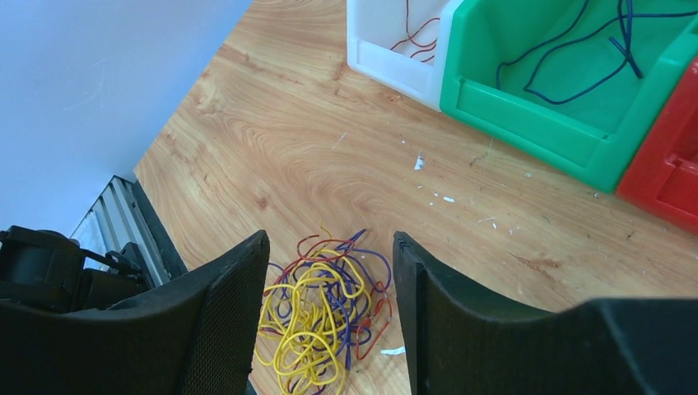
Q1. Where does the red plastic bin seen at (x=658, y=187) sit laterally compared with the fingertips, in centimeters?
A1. right 14.7

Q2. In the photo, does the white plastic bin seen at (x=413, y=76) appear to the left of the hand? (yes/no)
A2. No.

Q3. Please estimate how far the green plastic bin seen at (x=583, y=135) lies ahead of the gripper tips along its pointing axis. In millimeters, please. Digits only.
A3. 58

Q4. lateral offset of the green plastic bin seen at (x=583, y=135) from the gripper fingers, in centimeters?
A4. right 12.7

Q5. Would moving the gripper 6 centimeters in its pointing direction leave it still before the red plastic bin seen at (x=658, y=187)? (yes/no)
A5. No.

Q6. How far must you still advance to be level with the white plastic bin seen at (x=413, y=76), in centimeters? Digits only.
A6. 16.1

